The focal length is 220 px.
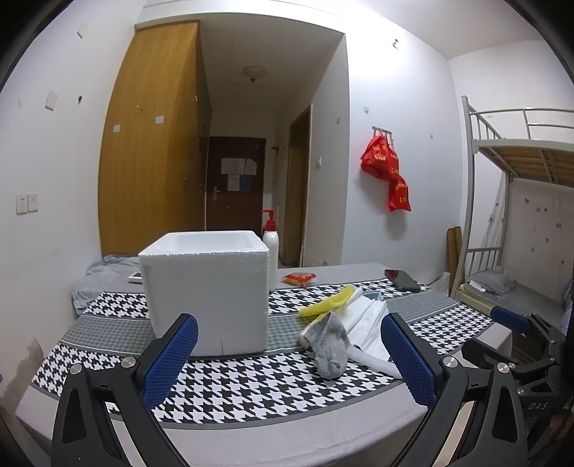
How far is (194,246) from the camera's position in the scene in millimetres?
390

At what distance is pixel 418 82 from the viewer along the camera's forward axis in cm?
144.6

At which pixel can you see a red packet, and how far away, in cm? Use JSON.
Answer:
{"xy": [300, 278], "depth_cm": 58.2}

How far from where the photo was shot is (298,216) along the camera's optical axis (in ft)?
9.893

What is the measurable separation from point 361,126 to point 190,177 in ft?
5.924

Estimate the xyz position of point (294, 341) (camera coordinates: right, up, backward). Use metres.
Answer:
(0.010, -0.153, -0.348)

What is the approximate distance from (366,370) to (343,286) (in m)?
0.331

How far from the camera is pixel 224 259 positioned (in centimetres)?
26.2

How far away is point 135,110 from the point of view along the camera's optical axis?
3.463 feet

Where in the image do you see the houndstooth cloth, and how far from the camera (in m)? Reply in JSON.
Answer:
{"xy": [250, 381], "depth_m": 0.253}

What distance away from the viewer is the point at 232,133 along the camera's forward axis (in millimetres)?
3533

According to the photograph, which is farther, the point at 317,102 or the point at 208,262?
the point at 317,102

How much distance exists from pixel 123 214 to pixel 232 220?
2.718m

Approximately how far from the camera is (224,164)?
143.28 inches

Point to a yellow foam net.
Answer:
[328,303]

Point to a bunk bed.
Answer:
[505, 210]

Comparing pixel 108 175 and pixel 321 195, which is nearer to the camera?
pixel 108 175

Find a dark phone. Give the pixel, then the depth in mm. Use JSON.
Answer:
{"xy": [401, 280], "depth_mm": 609}

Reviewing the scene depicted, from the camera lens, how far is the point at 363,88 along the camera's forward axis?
1349 mm

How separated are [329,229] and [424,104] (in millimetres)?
1637

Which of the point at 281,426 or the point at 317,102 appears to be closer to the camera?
the point at 281,426

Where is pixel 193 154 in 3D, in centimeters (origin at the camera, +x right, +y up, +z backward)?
(-108.7, 109.3, -219.2)

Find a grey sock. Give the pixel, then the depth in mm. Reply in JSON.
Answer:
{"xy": [330, 346], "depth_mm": 279}
